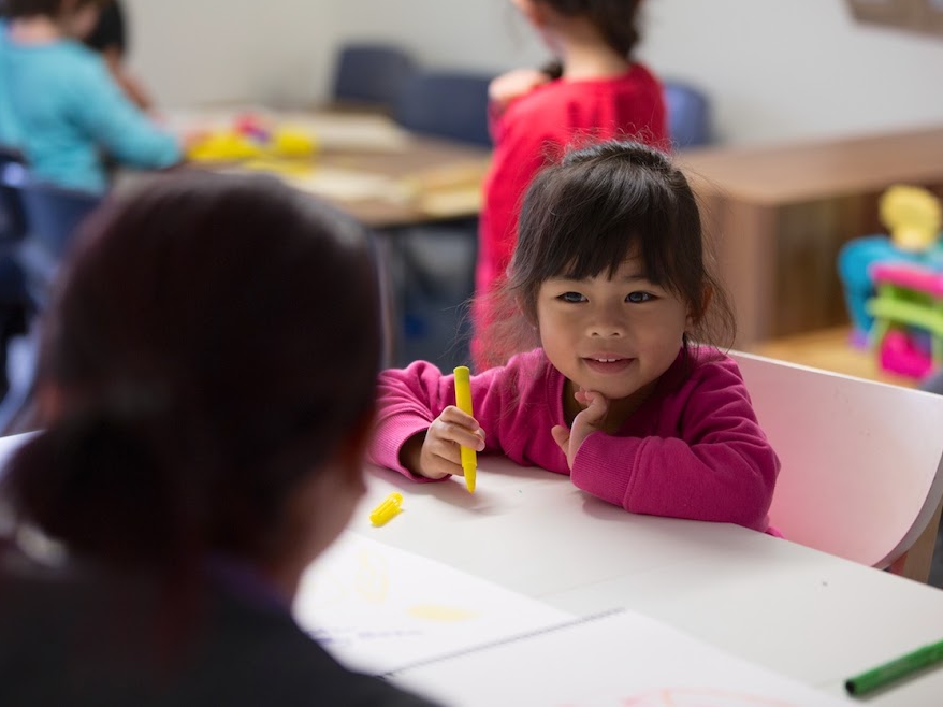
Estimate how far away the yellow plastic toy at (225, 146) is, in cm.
369.1
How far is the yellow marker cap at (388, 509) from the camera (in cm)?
133.2
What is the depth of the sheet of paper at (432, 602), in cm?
110.0
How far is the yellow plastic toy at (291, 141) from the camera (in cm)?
379.3
